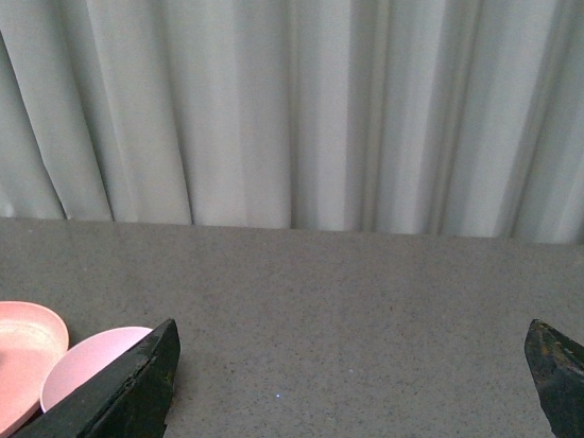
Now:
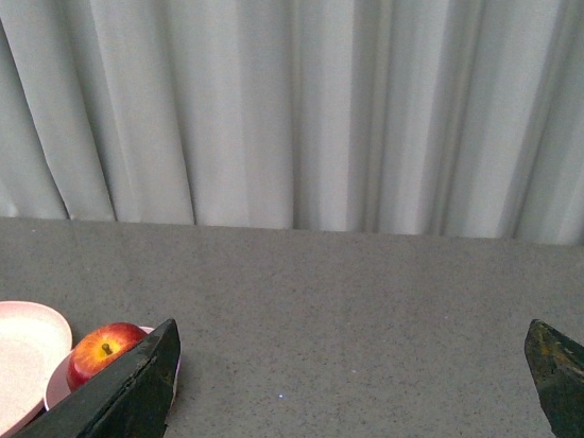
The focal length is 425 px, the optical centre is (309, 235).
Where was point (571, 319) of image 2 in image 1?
[568, 318]
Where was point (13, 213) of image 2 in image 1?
[10, 213]
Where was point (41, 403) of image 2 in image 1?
[37, 404]
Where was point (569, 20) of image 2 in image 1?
[566, 19]
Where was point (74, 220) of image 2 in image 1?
[71, 220]
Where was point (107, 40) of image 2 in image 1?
[104, 40]
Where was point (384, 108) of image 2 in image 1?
[382, 108]
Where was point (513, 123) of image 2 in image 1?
[510, 122]
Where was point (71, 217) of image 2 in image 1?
[68, 218]
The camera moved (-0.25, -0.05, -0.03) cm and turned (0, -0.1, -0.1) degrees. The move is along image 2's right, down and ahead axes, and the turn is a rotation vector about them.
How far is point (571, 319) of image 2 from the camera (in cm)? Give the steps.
Same point in image 1: (568, 318)
Lens distortion: small
Corrected for the turn = (568, 318) rotated by (0, 0.1, 0.1) degrees = (569, 319)
Disparity in x = 569 − 571 = -2 px, too small to triangulate
Depth by eye ≈ 53.5 cm
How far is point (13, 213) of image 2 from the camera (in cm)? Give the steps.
Same point in image 1: (10, 213)
Lens distortion: small
Corrected for the turn = (10, 213) rotated by (0, 0.1, 0.1) degrees = (11, 213)
Disparity in x = 11 − 13 = -2 px, too small to triangulate
Depth by eye ≈ 77.9 cm
